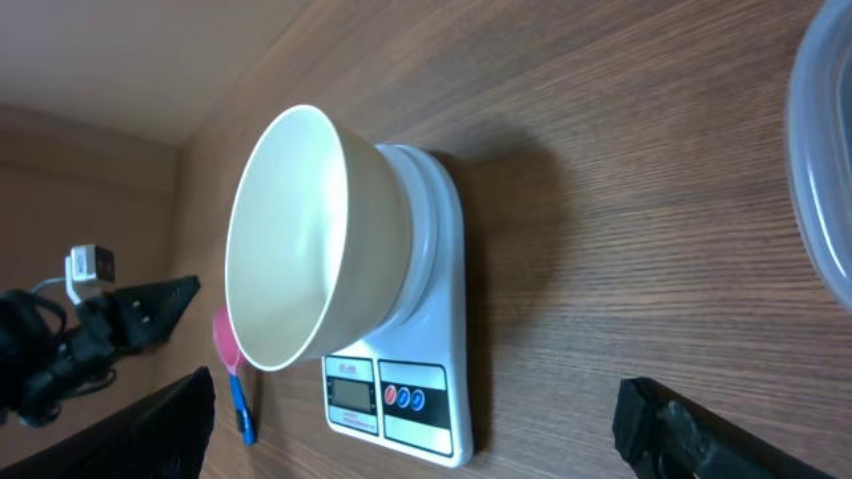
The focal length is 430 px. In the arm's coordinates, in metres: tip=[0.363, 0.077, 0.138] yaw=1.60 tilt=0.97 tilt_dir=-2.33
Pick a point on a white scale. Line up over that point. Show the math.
White scale: pixel (397, 406)
Spot straight below the gripper: (655, 360)
Offset right in the picture ~ -0.161 m
Offset up in the picture ~ -0.038 m
Picture right, in the arm's axes = (cos(yaw), sin(yaw)) = (cos(1.60), sin(1.60)) = (-0.029, 1.000)
Picture up, in the arm's axes = (-sin(yaw), cos(yaw)) = (-1.000, -0.029)
Move = offset right * picture right + offset up * picture up = -0.161 * (-0.029, 1.000) + (-0.038) * (-1.000, -0.029) = (0.043, -0.160) m
New position = tip + move = (0.363, 0.077) + (0.043, -0.160) = (0.406, -0.083) m
Length of the move = sqrt(0.043**2 + (-0.160)**2) = 0.166 m
Already lined up (within 0.02 m)? 0.166 >= 0.02, so no
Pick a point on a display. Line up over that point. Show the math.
Display: pixel (350, 393)
Spot straight below the gripper: (655, 360)
Offset right in the picture ~ -0.216 m
Offset up in the picture ~ -0.036 m
Picture right, in the arm's axes = (cos(yaw), sin(yaw)) = (cos(1.60), sin(1.60)) = (-0.029, 1.000)
Picture up, in the arm's axes = (-sin(yaw), cos(yaw)) = (-1.000, -0.029)
Move = offset right * picture right + offset up * picture up = -0.216 * (-0.029, 1.000) + (-0.036) * (-1.000, -0.029) = (0.042, -0.215) m
New position = tip + move = (0.363, 0.077) + (0.042, -0.215) = (0.405, -0.138) m
Length of the move = sqrt(0.042**2 + (-0.215)**2) = 0.219 m
Already lined up (within 0.02 m)? 0.219 >= 0.02, so no
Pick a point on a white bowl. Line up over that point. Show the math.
White bowl: pixel (317, 253)
Spot straight below the gripper: (655, 360)
Offset right in the picture ~ -0.233 m
Offset up in the picture ~ 0.072 m
Picture right, in the arm's axes = (cos(yaw), sin(yaw)) = (cos(1.60), sin(1.60)) = (-0.029, 1.000)
Picture up, in the arm's axes = (-sin(yaw), cos(yaw)) = (-1.000, -0.029)
Move = offset right * picture right + offset up * picture up = -0.233 * (-0.029, 1.000) + 0.072 * (-1.000, -0.029) = (-0.065, -0.235) m
New position = tip + move = (0.363, 0.077) + (-0.065, -0.235) = (0.298, -0.158) m
Length of the move = sqrt((-0.065)**2 + (-0.235)**2) = 0.244 m
Already lined up (within 0.02 m)? 0.244 >= 0.02, so no
